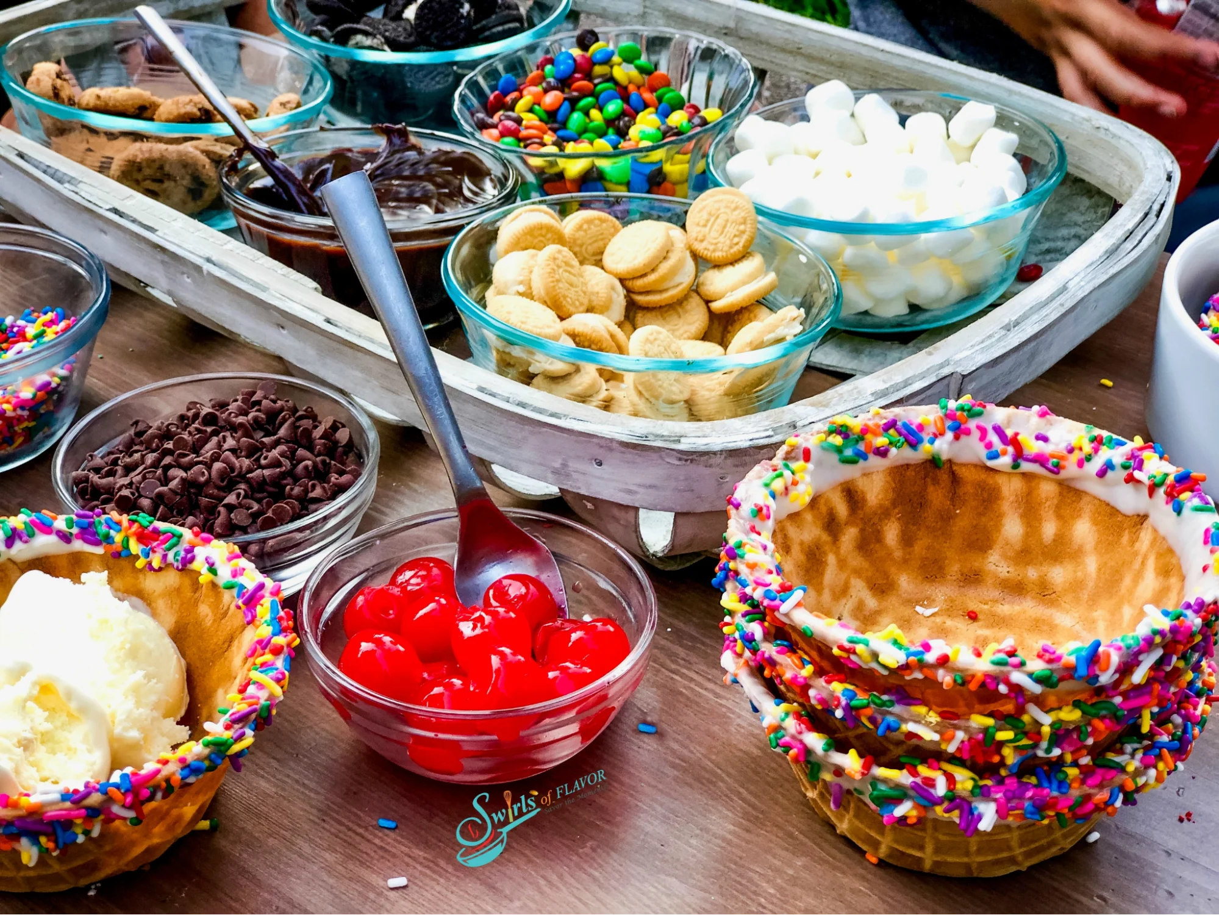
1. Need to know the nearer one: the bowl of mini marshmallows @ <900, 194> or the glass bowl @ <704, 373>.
The glass bowl is closer to the camera.
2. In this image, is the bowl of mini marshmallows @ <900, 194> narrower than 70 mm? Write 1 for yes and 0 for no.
0
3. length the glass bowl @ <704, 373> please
Roughly 134 mm at its longest.
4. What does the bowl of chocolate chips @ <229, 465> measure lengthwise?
It comes to about 108 mm.
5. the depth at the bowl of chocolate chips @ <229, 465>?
Somewhere near 575 mm.
